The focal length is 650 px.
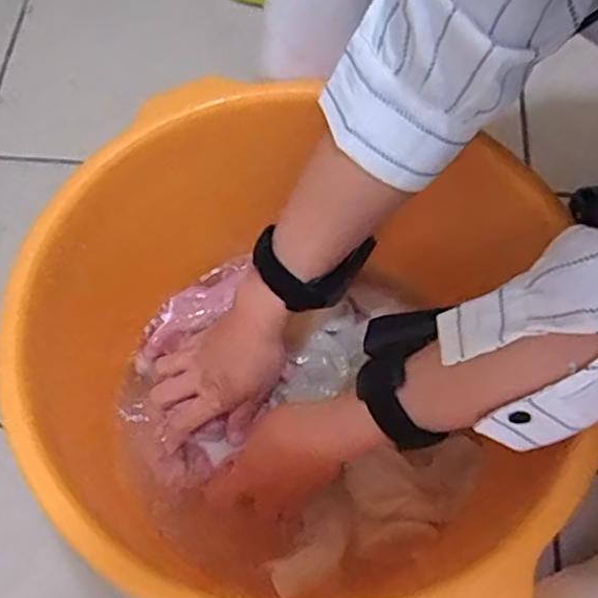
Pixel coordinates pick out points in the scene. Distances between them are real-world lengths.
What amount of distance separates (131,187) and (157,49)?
41.9 centimetres

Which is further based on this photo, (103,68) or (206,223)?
(103,68)

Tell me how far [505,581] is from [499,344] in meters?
0.118

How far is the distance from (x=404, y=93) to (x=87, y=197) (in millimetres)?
208

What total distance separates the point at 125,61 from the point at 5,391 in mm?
555

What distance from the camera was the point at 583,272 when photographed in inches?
11.76

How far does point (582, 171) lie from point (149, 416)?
1.791 ft

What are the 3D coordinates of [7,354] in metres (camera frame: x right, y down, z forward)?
(-0.171, 0.033, 0.376)

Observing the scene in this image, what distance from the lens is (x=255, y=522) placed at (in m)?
0.487

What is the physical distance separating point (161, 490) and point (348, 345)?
0.198 m

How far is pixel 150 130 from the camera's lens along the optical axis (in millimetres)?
447

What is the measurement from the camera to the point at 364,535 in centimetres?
48.6

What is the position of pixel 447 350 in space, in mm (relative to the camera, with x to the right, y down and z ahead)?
(80, 29, 350)

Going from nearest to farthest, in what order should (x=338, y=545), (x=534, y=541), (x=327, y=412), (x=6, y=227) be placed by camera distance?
(x=534, y=541), (x=327, y=412), (x=338, y=545), (x=6, y=227)

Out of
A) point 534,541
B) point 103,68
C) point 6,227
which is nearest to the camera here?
point 534,541

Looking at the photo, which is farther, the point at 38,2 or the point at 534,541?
the point at 38,2

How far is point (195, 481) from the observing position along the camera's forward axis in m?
0.510

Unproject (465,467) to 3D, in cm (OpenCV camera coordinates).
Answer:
(13.3, 13.5, 50.9)

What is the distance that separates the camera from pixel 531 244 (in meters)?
0.444

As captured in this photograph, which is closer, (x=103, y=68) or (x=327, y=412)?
(x=327, y=412)

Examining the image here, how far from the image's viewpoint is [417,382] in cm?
36.6

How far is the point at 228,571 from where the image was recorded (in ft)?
1.527

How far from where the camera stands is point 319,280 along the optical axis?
1.488ft
